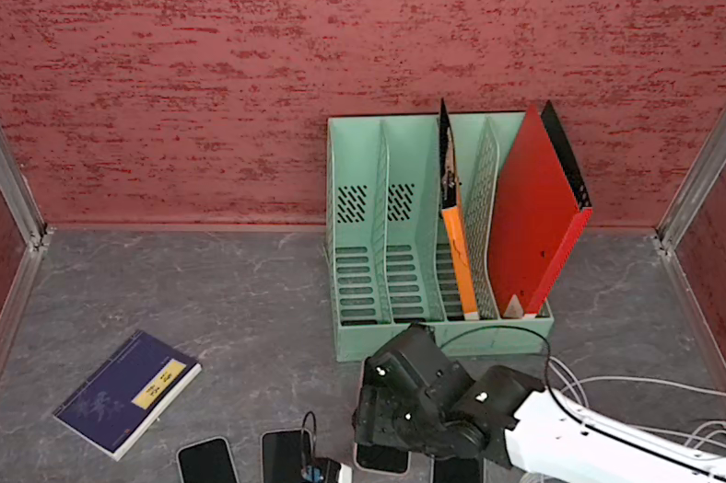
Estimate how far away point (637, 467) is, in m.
0.500
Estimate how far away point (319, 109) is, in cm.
107.0
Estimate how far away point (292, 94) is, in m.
1.048
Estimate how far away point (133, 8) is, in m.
0.939
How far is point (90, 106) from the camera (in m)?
1.069
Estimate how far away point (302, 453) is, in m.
0.950
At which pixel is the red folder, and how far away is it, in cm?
(531, 210), 99.9 cm
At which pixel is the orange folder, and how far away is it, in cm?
(448, 164), 90.1 cm
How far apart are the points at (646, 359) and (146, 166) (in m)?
0.894
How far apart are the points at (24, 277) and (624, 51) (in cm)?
107.6
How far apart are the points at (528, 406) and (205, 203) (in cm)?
81.3
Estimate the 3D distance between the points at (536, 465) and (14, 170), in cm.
97.6
